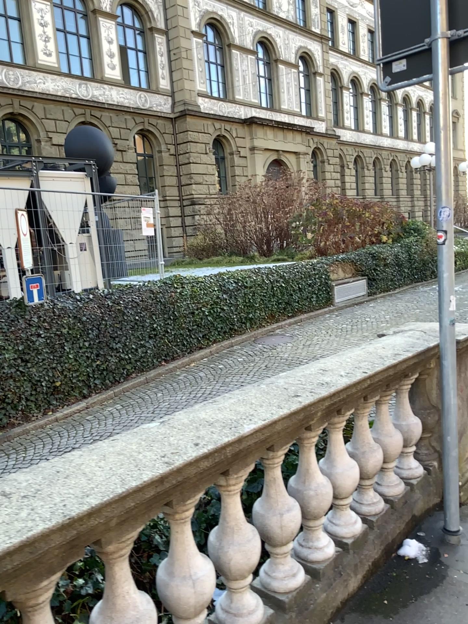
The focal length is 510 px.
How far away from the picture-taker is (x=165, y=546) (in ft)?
6.72

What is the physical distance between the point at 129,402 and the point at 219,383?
377 millimetres

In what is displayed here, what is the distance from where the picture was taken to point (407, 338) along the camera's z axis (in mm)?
2852

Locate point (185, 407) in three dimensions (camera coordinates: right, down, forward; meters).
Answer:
(-0.17, 0.36, 1.80)

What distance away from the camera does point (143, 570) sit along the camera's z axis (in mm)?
1797

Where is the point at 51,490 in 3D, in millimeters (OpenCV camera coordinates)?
(-438, 445, 1241)

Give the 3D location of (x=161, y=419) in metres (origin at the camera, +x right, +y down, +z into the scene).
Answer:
(-0.24, 0.37, 1.69)

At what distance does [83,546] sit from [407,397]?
2.28 metres

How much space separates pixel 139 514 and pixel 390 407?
5.91ft

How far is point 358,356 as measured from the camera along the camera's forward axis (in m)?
2.48

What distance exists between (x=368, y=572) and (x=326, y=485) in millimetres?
583

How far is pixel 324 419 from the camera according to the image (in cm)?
224

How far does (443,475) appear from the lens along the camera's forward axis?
9.07 ft

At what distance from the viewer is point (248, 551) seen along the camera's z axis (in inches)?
73.6

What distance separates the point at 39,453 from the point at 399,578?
192cm

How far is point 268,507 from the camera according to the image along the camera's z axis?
2.02 meters

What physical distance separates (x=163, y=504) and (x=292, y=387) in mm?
676

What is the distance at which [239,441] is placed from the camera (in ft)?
5.39
